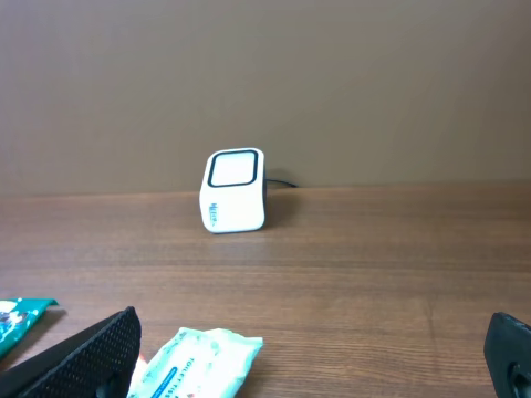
the white barcode scanner lateral offset	Left 11 cm.
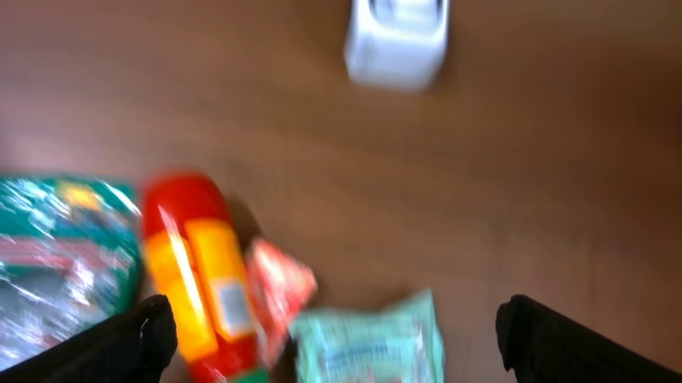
the red-and-white packet lateral offset	Left 5 cm.
